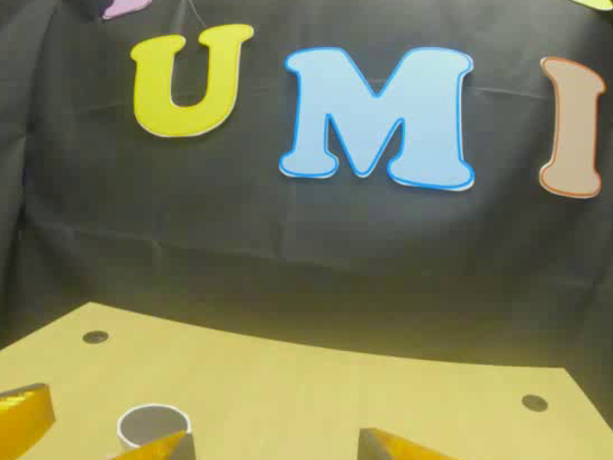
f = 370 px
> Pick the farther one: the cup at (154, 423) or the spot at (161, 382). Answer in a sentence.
From the camera's viewpoint, the farther of the cup at (154, 423) and the spot at (161, 382) is the spot at (161, 382).
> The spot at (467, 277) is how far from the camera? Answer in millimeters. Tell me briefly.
The depth at the spot at (467, 277) is 624 millimeters.
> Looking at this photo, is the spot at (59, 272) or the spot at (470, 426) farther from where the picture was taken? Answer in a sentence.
Between the spot at (59, 272) and the spot at (470, 426), the more distant from the lens is the spot at (59, 272).
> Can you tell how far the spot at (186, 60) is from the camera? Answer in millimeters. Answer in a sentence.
The spot at (186, 60) has a depth from the camera of 769 millimeters.
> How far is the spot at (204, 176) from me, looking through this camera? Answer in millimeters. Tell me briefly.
The depth of the spot at (204, 176) is 771 millimeters.
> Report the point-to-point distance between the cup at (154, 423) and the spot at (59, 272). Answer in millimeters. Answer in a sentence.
The distance from the cup at (154, 423) to the spot at (59, 272) is 832 millimeters.
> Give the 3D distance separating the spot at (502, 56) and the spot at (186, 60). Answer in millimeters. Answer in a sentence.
The Euclidean distance from the spot at (502, 56) to the spot at (186, 60) measures 704 millimeters.
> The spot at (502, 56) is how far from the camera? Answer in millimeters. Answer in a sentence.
Relative to the camera, the spot at (502, 56) sits at a depth of 556 millimeters.
